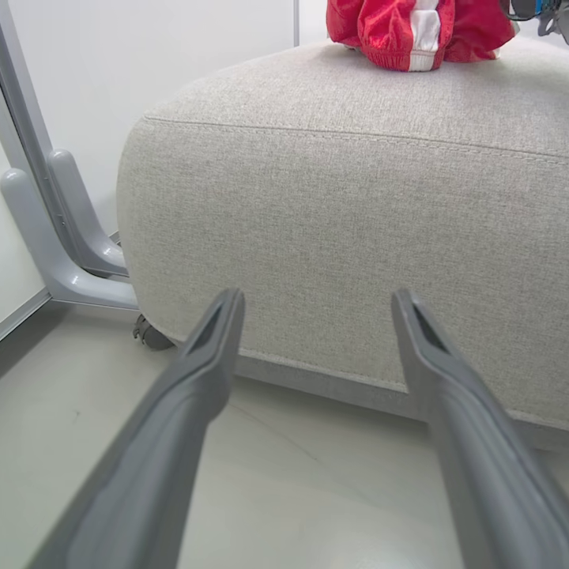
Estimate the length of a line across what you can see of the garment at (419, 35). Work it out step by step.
Physical span ≈ 16.5 cm
Edges: (329, 35), (514, 35)
Span in pixels = 514 − 329 = 185 px
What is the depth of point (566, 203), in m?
0.243
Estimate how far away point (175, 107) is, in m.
0.332
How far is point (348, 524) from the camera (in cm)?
37.1
